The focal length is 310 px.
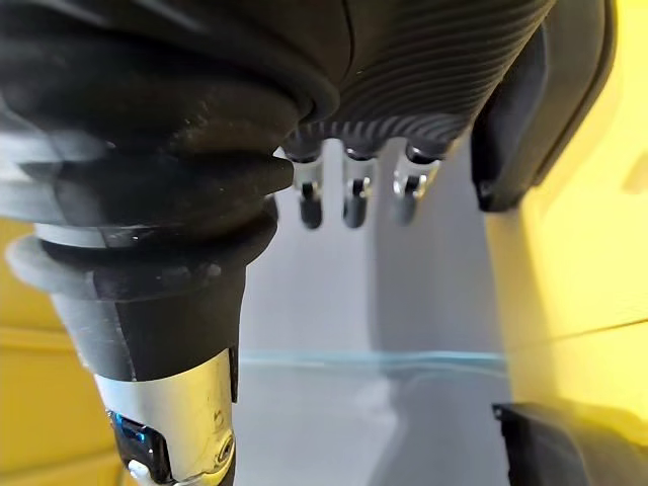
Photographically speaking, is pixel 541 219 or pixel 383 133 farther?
pixel 541 219

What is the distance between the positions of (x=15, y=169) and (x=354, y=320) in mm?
589

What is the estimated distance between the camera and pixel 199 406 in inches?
3.26

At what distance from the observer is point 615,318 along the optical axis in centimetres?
19.1

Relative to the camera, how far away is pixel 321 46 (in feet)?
0.190

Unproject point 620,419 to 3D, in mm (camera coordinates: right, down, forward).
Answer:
(178, 97, 175)

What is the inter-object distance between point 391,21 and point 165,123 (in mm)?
50

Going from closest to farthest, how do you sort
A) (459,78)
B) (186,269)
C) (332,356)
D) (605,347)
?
(186,269), (459,78), (605,347), (332,356)

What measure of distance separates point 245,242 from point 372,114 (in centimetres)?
5.8

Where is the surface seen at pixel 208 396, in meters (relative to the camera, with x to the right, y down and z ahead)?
(-0.030, 0.038, 0.083)

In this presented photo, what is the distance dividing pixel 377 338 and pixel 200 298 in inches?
21.65

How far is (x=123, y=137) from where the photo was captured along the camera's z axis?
1.74 inches

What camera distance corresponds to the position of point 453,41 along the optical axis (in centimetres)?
6.9

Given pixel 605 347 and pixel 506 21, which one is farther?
pixel 605 347

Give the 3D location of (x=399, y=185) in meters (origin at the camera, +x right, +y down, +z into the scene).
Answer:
(0.046, -0.038, 0.169)

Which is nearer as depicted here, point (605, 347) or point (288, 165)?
point (288, 165)

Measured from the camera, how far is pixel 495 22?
0.066 meters

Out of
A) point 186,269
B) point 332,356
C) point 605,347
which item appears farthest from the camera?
point 332,356

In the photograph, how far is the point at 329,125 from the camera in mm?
99

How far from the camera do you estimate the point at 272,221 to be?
8.0 centimetres

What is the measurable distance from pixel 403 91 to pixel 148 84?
0.218 ft

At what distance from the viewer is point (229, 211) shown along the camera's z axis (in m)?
0.062

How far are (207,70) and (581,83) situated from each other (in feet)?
0.860
